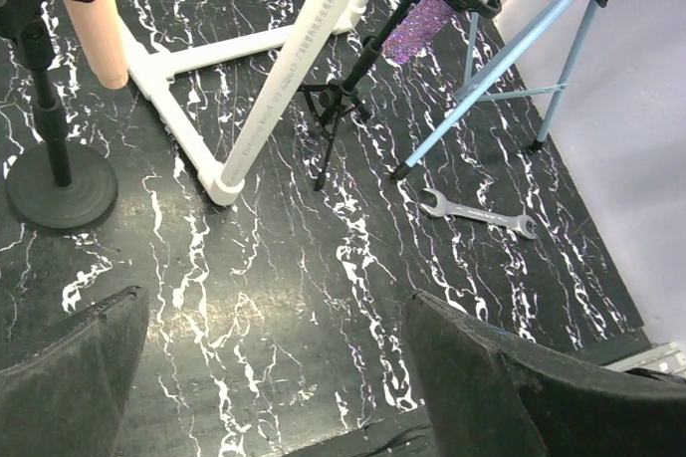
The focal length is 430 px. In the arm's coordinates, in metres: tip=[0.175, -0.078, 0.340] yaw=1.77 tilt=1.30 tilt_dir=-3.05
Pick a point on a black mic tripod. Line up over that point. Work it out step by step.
Black mic tripod: at (62, 178)
Spot straight below the gripper: (163, 379)
Gap right in the picture ≈ -0.125 m
Gap up in the picture ≈ 0.188 m
Picture right, in the arm's axes = (cos(yaw), sin(yaw)) = (cos(1.77), sin(1.77)) = (-0.198, 0.980)
Picture up, in the arm's axes = (-sin(yaw), cos(yaw)) = (-0.980, -0.198)
Move = gap right * picture right + gap up * picture up = -0.125 * (-0.198, 0.980) + 0.188 * (-0.980, -0.198) = (-0.159, -0.160) m
New position = tip + move = (0.175, -0.078) + (-0.159, -0.160) = (0.016, -0.238) m
Distance to move = sqrt((-0.159)^2 + (-0.160)^2) = 0.226 m
Lined up to begin with (within 0.02 m)? 0.226 >= 0.02, so no
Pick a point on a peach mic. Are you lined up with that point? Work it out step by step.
Peach mic: at (104, 32)
Spot straight below the gripper: (163, 379)
Gap right in the picture ≈ -0.091 m
Gap up in the picture ≈ 0.222 m
Picture right, in the arm's axes = (cos(yaw), sin(yaw)) = (cos(1.77), sin(1.77)) = (-0.198, 0.980)
Picture up, in the arm's axes = (-sin(yaw), cos(yaw)) = (-0.980, -0.198)
Move = gap right * picture right + gap up * picture up = -0.091 * (-0.198, 0.980) + 0.222 * (-0.980, -0.198) = (-0.200, -0.133) m
New position = tip + move = (0.175, -0.078) + (-0.200, -0.133) = (-0.025, -0.211) m
Distance to move = sqrt((-0.200)^2 + (-0.133)^2) = 0.240 m
Lined up (within 0.02 m)? 0.240 >= 0.02, so no
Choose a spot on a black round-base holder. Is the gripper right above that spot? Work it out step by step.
Black round-base holder: at (71, 208)
Spot straight below the gripper: (163, 379)
Gap right in the picture ≈ -0.114 m
Gap up in the picture ≈ 0.166 m
Picture right, in the arm's axes = (cos(yaw), sin(yaw)) = (cos(1.77), sin(1.77)) = (-0.198, 0.980)
Picture up, in the arm's axes = (-sin(yaw), cos(yaw)) = (-0.980, -0.198)
Move = gap right * picture right + gap up * picture up = -0.114 * (-0.198, 0.980) + 0.166 * (-0.980, -0.198) = (-0.140, -0.145) m
New position = tip + move = (0.175, -0.078) + (-0.140, -0.145) = (0.035, -0.223) m
Distance to move = sqrt((-0.140)^2 + (-0.145)^2) = 0.202 m
Lined up (within 0.02 m)? 0.202 >= 0.02, so no
